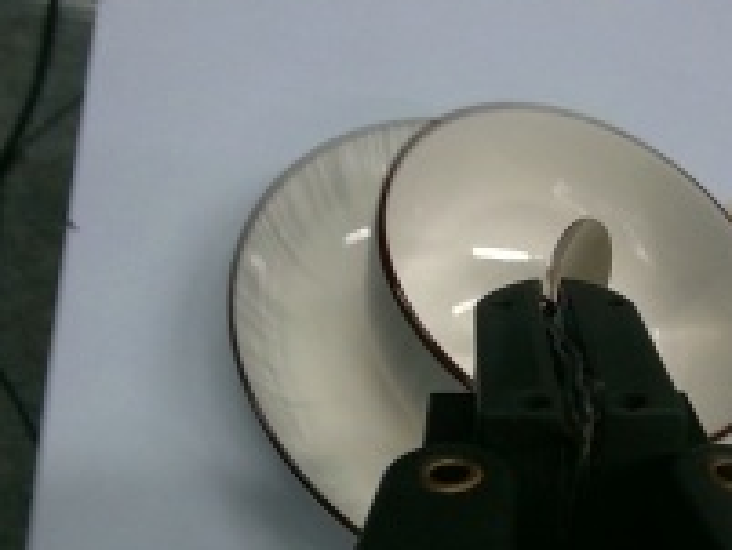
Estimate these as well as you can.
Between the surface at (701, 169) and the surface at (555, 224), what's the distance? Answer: 0.165 metres
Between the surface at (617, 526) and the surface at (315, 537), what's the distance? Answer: 0.153 metres
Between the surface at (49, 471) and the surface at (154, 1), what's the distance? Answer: 0.214 metres
